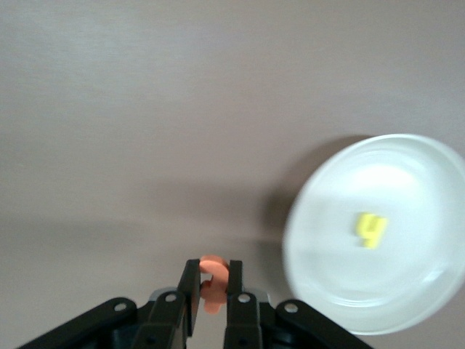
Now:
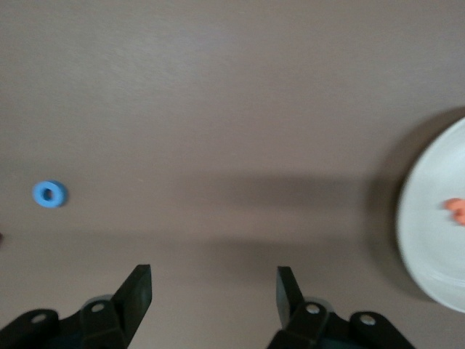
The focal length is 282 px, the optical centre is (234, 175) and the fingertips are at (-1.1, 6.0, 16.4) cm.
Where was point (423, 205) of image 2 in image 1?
[314, 223]
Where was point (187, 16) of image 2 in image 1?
out of view
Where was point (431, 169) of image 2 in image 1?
[323, 191]
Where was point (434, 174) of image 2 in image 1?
[325, 195]
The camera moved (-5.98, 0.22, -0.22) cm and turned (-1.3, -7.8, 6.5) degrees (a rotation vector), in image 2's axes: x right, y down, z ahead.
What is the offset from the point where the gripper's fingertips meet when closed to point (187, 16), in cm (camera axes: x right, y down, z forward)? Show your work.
Same point in image 1: out of view, so can't triangulate
Depth ≈ 23.5 cm
Right of the camera ≈ -3.9 cm
Down from the camera ≈ -13.4 cm
Offset = (right, down, depth) − fingertips = (-3.9, -13.4, 23.5) − (-1.1, 6.0, 16.4) = (-2.8, -19.4, 7.1) cm
Would the fingertips close on that exact spot? no
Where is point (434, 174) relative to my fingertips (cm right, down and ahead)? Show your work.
Same point in image 1: (325, 195)
Lens distortion: small
Corrected for the turn = (325, 195) rotated by (1.3, 7.8, -6.5) degrees = (371, 176)
Disparity in x = 371 − 434 = -63 px
Pixels from centre = 371 − 234 = 137 px
Depth = (focal length × move right − pixels from centre × move ahead) ÷ disparity = (282 × (-5.98) − 137 × (-0.22)) ÷ (-63) = (-1686.36 − (-30.14)) ÷ (-63) = -1656.22 ÷ (-63) = 26.3 cm
Right of the camera ≈ 18.9 cm
Down from the camera ≈ -0.1 cm
Offset = (right, down, depth) − fingertips = (18.9, -0.1, 26.3) − (-1.1, 6.0, 16.4) = (20.0, -6.1, 9.9) cm
Would the fingertips close on that exact spot? no
